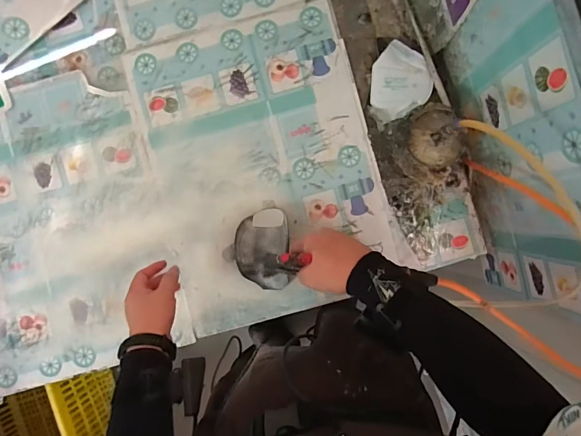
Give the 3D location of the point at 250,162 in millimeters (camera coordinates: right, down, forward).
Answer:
(-71, -100, 737)

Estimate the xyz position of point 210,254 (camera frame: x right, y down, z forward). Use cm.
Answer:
(-14.3, 6.8, 73.4)

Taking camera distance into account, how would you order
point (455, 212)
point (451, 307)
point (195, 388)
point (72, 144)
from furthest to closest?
point (72, 144) → point (455, 212) → point (195, 388) → point (451, 307)

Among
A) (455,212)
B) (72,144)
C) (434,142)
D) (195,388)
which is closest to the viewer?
(195,388)

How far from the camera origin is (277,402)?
1.382 ft

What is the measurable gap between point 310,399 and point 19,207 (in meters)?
0.673

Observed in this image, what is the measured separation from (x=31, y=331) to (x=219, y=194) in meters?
0.430

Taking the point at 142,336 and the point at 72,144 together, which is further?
the point at 72,144

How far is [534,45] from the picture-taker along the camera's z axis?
0.451 metres

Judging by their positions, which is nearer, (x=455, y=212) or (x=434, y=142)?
(x=434, y=142)

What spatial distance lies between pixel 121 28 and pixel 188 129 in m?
0.225

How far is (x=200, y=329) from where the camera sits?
728 millimetres

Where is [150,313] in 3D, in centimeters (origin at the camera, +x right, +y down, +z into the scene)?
(-18.8, 12.9, 54.7)

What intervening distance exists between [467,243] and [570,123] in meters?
0.313

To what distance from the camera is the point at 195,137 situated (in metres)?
0.753

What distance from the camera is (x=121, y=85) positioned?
767 mm

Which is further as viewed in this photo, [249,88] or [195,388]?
[249,88]

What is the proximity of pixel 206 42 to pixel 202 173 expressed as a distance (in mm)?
241

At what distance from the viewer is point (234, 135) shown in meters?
0.742

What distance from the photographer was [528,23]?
45.2 centimetres

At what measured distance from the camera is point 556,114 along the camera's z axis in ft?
1.444

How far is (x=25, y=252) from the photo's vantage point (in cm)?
77.4

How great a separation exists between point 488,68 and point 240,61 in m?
0.423
